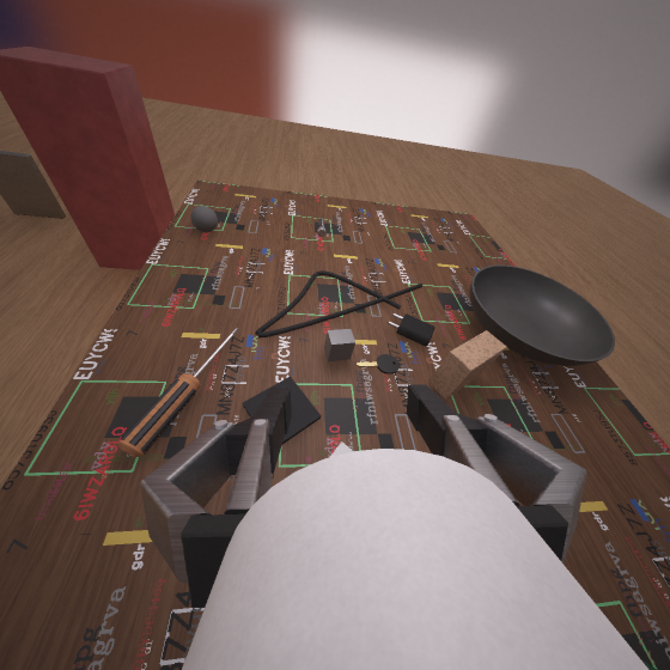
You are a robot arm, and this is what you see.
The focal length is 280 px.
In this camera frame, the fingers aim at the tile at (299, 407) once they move down.
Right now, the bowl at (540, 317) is 42.7 centimetres from the gripper tips.
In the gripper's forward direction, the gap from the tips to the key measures 17.5 centimetres.
